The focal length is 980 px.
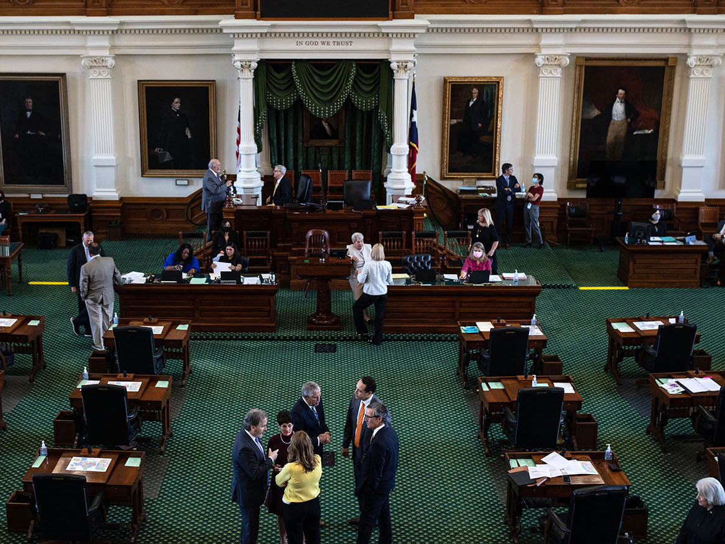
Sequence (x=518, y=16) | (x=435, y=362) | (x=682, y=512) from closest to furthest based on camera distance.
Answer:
(x=682, y=512), (x=435, y=362), (x=518, y=16)

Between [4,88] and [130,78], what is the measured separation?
2.33 m

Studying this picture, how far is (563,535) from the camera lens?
26.6ft

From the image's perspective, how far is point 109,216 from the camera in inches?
711

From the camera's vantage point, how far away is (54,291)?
15359 millimetres

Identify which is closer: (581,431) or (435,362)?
(581,431)

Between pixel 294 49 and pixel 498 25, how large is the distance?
3.75 meters

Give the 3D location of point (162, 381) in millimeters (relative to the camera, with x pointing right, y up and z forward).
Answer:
(-2149, -1176, 10445)

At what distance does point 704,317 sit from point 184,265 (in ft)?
25.1

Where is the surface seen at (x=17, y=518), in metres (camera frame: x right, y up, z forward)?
(-3.07, -2.19, 8.61)

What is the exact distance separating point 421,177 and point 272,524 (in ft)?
31.9

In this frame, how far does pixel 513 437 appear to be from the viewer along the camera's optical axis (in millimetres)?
9691

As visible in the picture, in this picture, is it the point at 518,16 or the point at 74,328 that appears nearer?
the point at 74,328

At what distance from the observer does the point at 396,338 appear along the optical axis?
13.6 meters

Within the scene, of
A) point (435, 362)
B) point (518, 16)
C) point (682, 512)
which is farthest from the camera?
point (518, 16)

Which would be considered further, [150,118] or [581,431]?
[150,118]

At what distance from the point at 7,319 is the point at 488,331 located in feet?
19.6

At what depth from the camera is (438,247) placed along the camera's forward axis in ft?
51.7

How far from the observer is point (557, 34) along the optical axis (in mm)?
17493

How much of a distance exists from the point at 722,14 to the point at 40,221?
12.6 m

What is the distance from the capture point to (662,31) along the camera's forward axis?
690 inches

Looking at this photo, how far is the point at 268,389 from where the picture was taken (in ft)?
39.0

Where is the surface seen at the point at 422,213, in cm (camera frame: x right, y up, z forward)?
(99, 97, 1625)
